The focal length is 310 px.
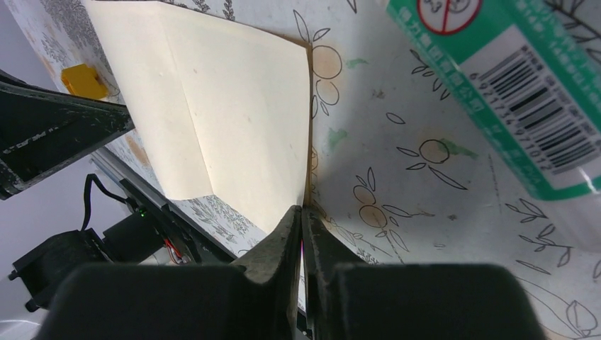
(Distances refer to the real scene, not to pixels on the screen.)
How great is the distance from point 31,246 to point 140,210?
36.2 centimetres

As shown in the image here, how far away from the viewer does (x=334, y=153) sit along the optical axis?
0.116m

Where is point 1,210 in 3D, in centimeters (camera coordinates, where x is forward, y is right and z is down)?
(53.8, -53.4, 6.5)

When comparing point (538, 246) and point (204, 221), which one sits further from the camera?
point (204, 221)

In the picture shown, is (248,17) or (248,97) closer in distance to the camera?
(248,17)

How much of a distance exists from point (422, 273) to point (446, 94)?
5.9 centimetres

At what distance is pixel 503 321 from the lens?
0.029 m

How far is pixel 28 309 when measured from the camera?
0.316 m

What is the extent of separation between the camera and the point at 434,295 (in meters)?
0.031

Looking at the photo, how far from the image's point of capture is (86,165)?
623 mm

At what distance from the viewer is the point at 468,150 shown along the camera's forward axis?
0.263ft

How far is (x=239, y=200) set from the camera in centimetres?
19.9

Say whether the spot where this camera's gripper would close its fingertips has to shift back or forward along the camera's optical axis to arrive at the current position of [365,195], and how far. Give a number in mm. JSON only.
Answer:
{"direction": "back", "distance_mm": 32}

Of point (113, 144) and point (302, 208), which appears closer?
point (302, 208)

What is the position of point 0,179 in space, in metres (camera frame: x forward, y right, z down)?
(0.186, -0.186, 0.004)

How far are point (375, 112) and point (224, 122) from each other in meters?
0.091

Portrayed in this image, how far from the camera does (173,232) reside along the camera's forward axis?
38.0 centimetres

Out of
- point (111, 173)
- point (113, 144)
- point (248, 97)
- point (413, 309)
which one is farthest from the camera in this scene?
point (111, 173)

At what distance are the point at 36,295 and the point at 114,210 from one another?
36.5 centimetres

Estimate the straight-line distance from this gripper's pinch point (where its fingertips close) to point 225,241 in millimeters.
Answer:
152

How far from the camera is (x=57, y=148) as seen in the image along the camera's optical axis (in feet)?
0.666

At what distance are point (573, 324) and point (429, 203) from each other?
5.1 cm

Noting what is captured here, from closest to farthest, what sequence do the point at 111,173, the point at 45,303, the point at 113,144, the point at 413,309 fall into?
1. the point at 413,309
2. the point at 45,303
3. the point at 113,144
4. the point at 111,173

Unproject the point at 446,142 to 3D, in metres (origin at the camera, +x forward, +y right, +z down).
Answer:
(0.083, 0.039, -0.008)

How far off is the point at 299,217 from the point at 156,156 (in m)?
0.126

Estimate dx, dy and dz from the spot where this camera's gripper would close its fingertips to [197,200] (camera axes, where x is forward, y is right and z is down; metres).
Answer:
(0.123, -0.094, 0.006)

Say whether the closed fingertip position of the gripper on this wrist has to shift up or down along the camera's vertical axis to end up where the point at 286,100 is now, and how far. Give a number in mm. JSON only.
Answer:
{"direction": "up", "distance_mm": 46}
